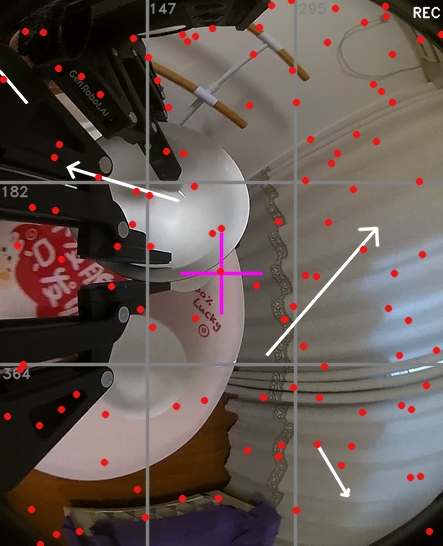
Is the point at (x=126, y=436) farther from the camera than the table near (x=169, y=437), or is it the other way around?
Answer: The table near (x=169, y=437).
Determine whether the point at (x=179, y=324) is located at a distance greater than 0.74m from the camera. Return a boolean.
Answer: False
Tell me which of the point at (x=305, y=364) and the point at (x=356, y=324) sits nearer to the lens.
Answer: The point at (x=356, y=324).
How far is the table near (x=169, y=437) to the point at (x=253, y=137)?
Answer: 1.603m.
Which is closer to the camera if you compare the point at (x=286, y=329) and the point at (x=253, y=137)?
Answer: The point at (x=286, y=329).
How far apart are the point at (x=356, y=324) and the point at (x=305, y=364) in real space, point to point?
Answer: 0.288m.
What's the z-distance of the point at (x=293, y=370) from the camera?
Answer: 0.851m.
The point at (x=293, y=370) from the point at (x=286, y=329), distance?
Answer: 0.203m.
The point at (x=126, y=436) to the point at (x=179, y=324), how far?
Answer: 0.191m.
